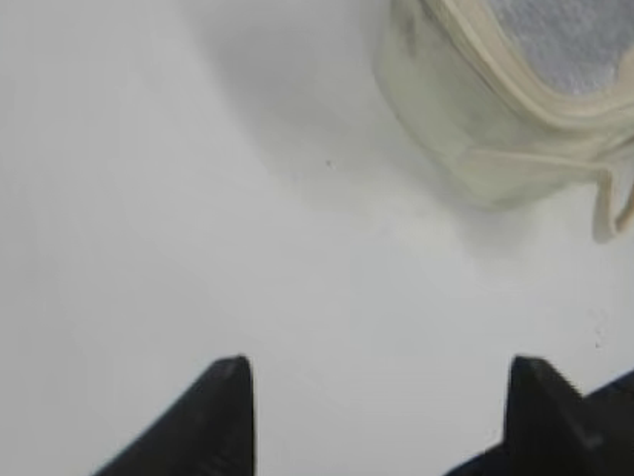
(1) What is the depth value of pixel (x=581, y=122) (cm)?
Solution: 33.7 cm
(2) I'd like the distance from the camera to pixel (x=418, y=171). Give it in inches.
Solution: 18.5 in
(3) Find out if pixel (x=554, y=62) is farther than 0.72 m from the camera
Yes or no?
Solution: No
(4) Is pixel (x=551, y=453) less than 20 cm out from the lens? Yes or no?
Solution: Yes
